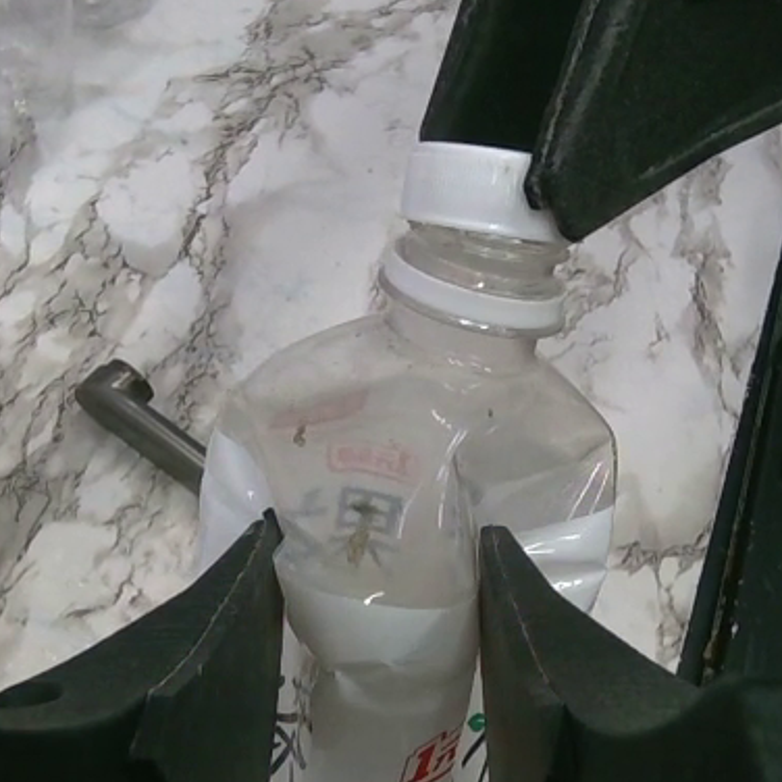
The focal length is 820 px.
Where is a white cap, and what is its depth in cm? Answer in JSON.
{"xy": [458, 186], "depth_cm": 12.4}
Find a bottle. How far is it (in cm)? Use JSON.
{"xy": [410, 429], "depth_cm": 13.6}
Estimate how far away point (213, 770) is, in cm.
9.0
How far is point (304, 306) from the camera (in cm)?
41.1
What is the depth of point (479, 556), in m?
0.133
